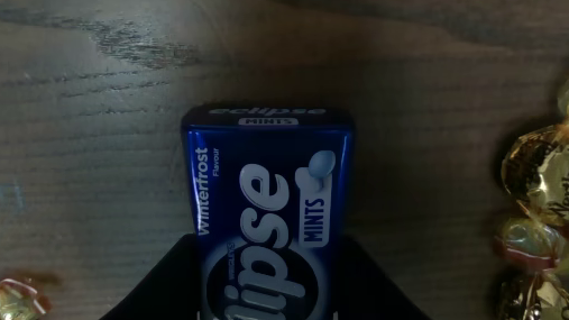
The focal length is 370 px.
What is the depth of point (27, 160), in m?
0.103
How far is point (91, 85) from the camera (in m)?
0.098
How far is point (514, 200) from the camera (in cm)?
10.8
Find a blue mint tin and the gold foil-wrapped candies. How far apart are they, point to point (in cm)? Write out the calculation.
Blue mint tin: pixel (267, 198), depth ≈ 7.9 cm
Gold foil-wrapped candies: pixel (552, 182), depth ≈ 9.2 cm
Difference across the image ≈ 7.2 cm
Depth difference = 9.2 − 7.9 = 1.3 cm
Straight-line distance = √(difference across the image² + depth difference²) = √(7.2² + 1.3²) = 7.3 cm
